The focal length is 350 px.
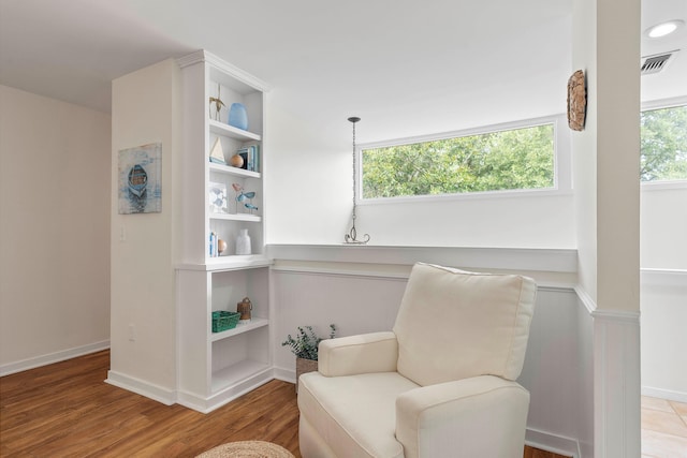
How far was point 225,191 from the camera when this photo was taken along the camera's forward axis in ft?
8.81

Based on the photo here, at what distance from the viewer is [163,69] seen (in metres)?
2.46

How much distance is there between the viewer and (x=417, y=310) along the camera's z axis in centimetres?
179

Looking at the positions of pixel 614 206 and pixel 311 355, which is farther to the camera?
pixel 311 355

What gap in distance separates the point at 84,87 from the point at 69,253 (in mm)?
1513

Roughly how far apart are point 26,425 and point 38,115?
8.27 feet

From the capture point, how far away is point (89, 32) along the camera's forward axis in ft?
6.84

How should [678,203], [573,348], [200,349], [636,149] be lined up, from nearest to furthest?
[636,149] < [573,348] < [200,349] < [678,203]

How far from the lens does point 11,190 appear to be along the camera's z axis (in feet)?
9.64

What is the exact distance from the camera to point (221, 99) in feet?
8.90

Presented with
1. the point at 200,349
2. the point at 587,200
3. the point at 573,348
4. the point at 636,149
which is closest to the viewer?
the point at 636,149

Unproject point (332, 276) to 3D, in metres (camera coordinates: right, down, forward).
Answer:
(-0.08, 0.35, 2.58)

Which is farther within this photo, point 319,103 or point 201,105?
point 319,103

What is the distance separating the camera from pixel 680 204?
9.07 ft

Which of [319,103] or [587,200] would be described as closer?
[587,200]

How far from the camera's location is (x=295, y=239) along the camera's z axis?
414 cm

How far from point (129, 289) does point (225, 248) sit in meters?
0.77

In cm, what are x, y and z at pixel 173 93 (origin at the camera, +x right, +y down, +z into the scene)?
(-117, -93, 242)

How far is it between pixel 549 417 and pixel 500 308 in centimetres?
87

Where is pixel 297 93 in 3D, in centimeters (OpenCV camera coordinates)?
(-38, -114, 297)

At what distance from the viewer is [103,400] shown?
7.84ft

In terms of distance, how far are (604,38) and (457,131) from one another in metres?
3.04

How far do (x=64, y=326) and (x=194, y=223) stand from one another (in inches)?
79.2
